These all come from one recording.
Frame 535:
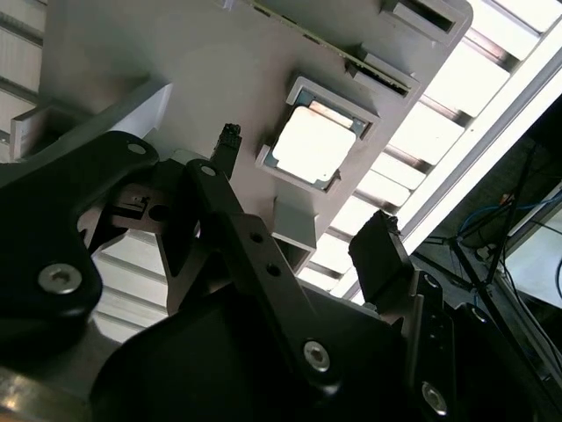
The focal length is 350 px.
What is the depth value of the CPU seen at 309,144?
21.9 cm
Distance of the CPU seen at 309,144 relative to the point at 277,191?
5.1 cm
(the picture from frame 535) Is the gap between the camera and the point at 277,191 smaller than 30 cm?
yes
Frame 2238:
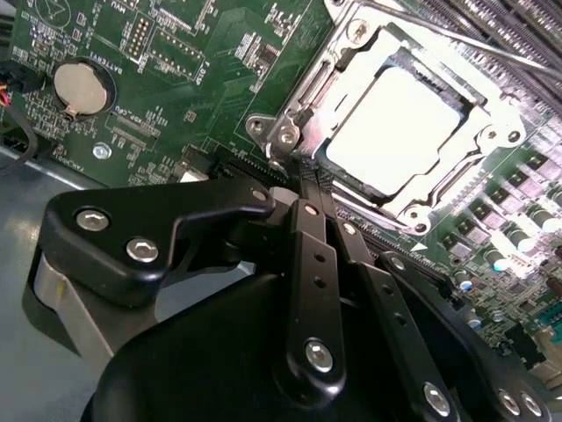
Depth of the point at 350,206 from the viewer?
16.4 cm
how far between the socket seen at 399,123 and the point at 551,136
7.0 cm
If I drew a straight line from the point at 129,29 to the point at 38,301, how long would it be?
10.2 cm
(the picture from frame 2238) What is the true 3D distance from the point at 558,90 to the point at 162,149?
16.3 cm
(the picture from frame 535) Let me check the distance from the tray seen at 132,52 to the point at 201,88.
4.5 cm
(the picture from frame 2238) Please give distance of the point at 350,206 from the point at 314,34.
7.5 cm
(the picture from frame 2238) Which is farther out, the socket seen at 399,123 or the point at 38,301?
the socket seen at 399,123
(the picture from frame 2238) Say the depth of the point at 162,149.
15.2 cm
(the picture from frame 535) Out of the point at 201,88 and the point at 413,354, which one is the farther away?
the point at 201,88
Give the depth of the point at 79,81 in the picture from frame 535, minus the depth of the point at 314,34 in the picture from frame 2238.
9.1 cm
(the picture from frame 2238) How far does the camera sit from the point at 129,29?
12.8 cm
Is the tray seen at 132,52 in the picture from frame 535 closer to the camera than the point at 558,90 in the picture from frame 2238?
no
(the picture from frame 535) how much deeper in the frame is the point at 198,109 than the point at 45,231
16.0 cm
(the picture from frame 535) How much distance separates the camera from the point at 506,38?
20.2 cm
